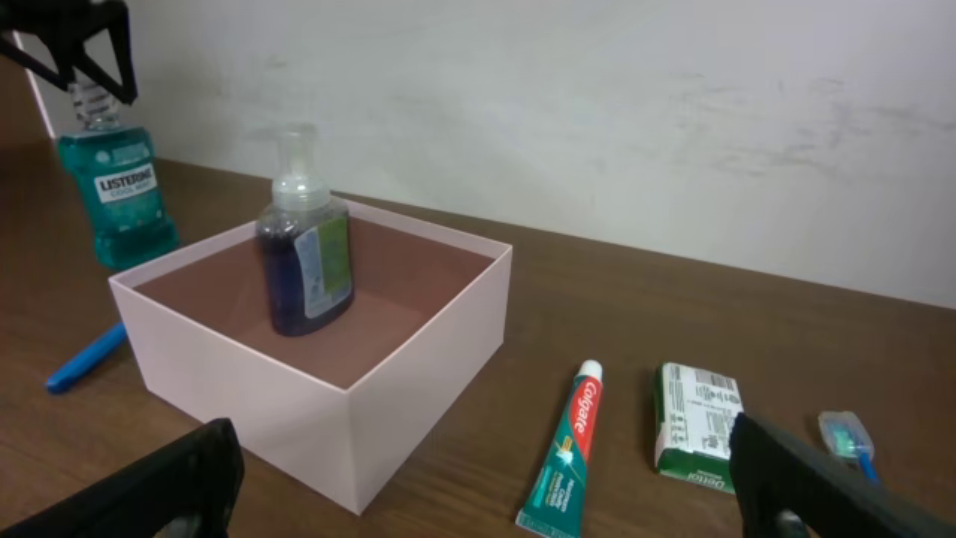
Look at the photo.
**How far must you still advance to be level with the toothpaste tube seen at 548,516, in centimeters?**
11.1 centimeters

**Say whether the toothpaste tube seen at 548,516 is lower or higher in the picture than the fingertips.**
Lower

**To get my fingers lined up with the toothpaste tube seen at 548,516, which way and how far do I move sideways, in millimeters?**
Right by 40 millimeters

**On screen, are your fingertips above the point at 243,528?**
Yes

